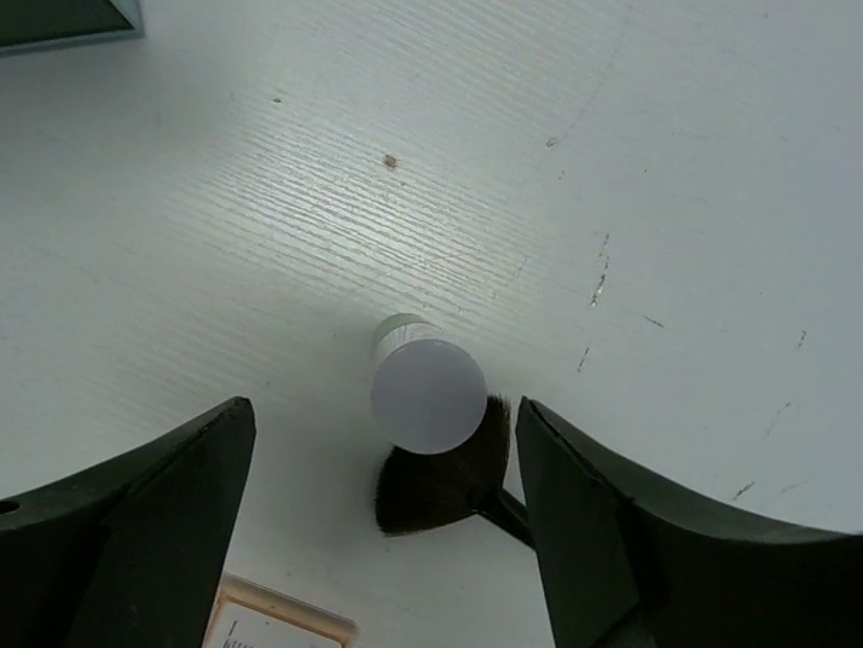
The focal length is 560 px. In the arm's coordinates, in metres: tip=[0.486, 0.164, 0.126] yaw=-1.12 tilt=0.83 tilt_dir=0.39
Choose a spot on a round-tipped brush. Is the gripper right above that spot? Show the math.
Round-tipped brush: at (425, 492)
Going straight down, the gripper lands at: (384, 412)
Offset right in the image ≈ 0.022 m
Offset up in the image ≈ -0.054 m
Image right, in the arm's axes = (cos(yaw), sin(yaw)) = (cos(-1.12), sin(-1.12)) = (0.436, -0.900)
Image up, in the arm's axes = (-sin(yaw), cos(yaw)) = (0.900, 0.436)
Move = offset right * image right + offset up * image up = 0.022 * (0.436, -0.900) + (-0.054) * (0.900, 0.436) = (-0.039, -0.043) m
Goal = tip + move = (0.486, 0.164) + (-0.039, -0.043) = (0.447, 0.121) m
Distance to move = sqrt((-0.039)^2 + (-0.043)^2) = 0.058 m
Lined up (within 0.02 m)? 0.058 >= 0.02, so no
